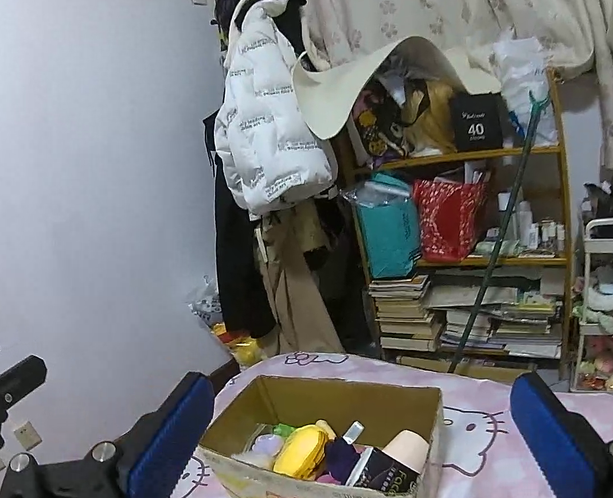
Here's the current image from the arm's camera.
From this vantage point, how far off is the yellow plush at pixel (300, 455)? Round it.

34 cm

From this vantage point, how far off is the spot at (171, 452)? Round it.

8 cm

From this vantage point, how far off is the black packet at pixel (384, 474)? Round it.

26 cm

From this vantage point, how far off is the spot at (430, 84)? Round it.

96 cm

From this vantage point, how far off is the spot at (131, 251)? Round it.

119 cm

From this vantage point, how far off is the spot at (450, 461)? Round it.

35 cm

